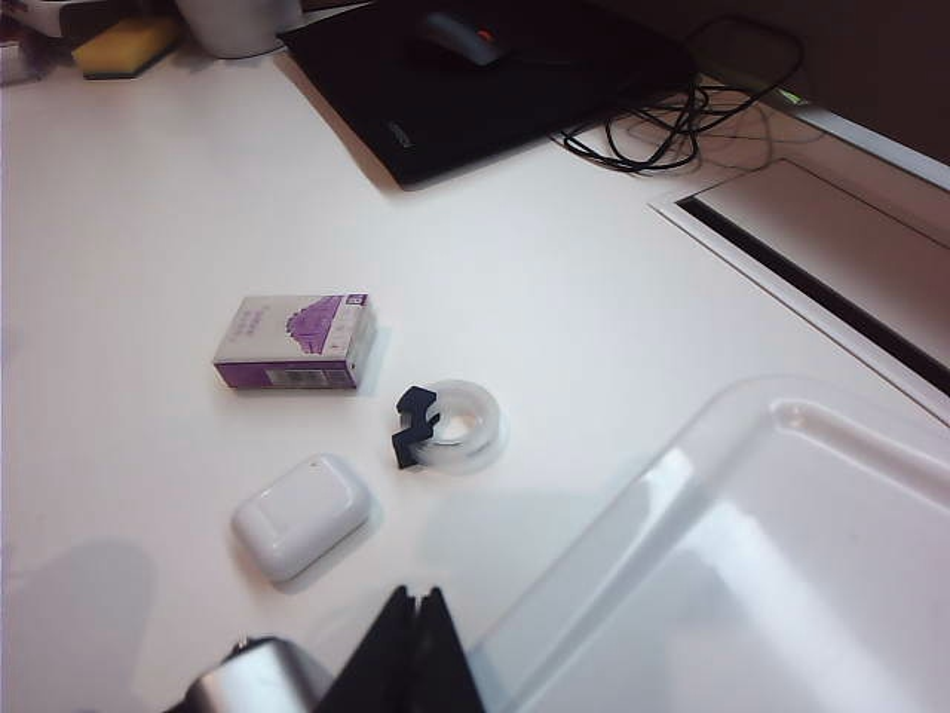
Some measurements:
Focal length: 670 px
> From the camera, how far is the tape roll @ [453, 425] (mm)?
Roughly 334 millimetres.
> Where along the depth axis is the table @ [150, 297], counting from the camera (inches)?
The depth is 17.9 inches.
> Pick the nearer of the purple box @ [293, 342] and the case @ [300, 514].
Looks like the case.
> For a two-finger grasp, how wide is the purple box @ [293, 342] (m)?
About 0.055 metres.
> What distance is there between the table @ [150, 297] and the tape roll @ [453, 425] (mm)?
It's about 253 millimetres.
